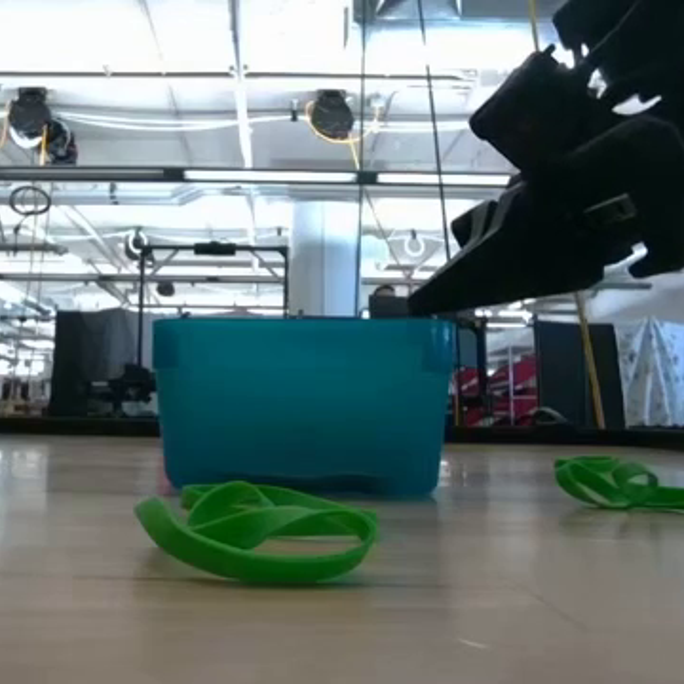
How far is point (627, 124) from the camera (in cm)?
23.8
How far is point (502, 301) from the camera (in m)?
0.312
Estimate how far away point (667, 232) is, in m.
0.235
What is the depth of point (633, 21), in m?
0.311
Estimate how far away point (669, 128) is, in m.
0.235
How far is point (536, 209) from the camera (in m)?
0.291
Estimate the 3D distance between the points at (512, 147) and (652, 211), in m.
0.120
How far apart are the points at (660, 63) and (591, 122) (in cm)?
5.4
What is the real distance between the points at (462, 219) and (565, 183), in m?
0.082
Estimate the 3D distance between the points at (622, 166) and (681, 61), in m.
0.122
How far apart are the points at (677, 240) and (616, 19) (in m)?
0.151
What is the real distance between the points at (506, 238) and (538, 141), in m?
0.056
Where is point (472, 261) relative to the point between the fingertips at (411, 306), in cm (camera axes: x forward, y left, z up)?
-1.3, -2.7, 2.2
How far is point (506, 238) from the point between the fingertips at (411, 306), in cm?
5.7
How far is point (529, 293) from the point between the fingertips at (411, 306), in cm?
5.7
